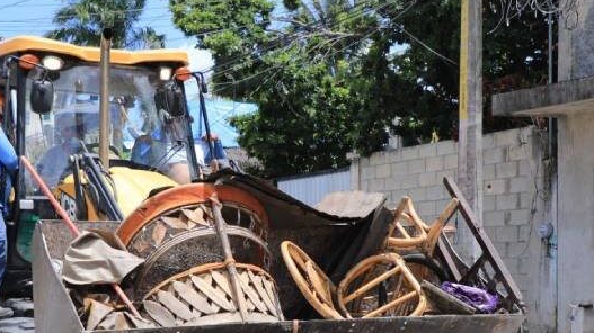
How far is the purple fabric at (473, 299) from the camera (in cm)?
585.2
